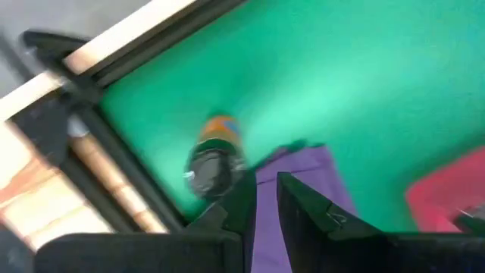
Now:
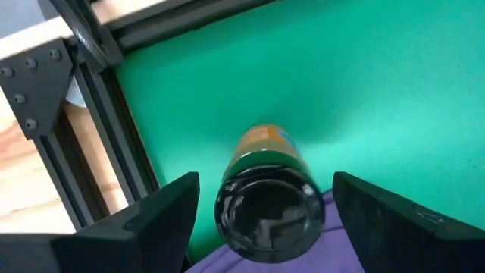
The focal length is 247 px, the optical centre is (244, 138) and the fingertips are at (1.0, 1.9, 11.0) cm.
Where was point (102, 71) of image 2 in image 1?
[90, 107]
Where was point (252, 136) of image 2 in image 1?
[208, 128]
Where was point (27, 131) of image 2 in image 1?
[47, 163]
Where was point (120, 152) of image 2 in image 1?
[119, 161]
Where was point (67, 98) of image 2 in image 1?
[68, 133]
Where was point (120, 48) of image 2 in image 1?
[100, 87]
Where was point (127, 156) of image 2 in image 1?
[125, 162]
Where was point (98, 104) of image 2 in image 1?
[93, 130]
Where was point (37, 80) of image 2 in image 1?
[44, 125]
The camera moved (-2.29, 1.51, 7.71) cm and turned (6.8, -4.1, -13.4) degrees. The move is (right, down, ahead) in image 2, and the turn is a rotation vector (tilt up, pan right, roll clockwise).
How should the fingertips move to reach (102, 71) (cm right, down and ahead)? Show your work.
Same point in image 1: (90, 107)
Lens distortion: small
With the camera's turn undone = (90, 107) rotated by (-6.8, 4.1, 13.4) degrees = (123, 106)
Shift in y = 106 - 71 = 35 px
Pixels from centre = 106 - 138 = -32 px
Depth = (focal length · move down - pixels from centre · move ahead) / shift = (247 · 1.51 - (-32) · 7.71) / 35 = (372.97 - (-246.72)) / 35 = 619.69 / 35 = 17.7 cm
Right of the camera ≈ -10.3 cm
Down from the camera ≈ -4.9 cm
Offset = (right, down, depth) - fingertips = (-10.3, -4.9, 17.7) - (1.0, 1.9, 11.0) = (-11.3, -6.8, 6.7) cm
Would the fingertips close on that exact spot? no
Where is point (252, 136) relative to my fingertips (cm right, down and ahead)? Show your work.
Same point in image 1: (208, 128)
Lens distortion: small
With the camera's turn undone = (208, 128) rotated by (-6.8, 4.1, 13.4) degrees = (226, 151)
Shift in x = 226 - 252 = -26 px
Pixels from centre = 226 - 244 = -18 px
Depth = (focal length · move right - pixels from centre · move ahead) / shift = (247 · (-2.29) - (-18) · 7.71) / (-26) = (-565.63 - (-138.78)) / (-26) = -426.85 / (-26) = 16.4 cm
Right of the camera = (x - centre x) · depth / focal length = (252 - 244) · 16.4 / 247 = 0.5 cm
Down from the camera = (y - centre y) · depth / focal length = (136 - 138) · 16.4 / 247 = -0.1 cm
Offset = (right, down, depth) - fingertips = (0.5, -0.1, 16.4) - (1.0, 1.9, 11.0) = (-0.5, -2.0, 5.4) cm
Would the fingertips close on that exact spot? no
